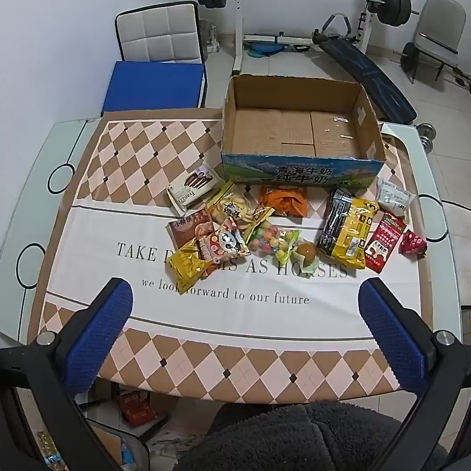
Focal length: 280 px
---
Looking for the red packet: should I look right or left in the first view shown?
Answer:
Right.
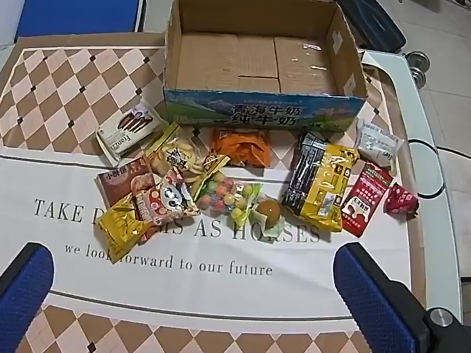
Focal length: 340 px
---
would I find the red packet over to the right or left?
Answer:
Right.
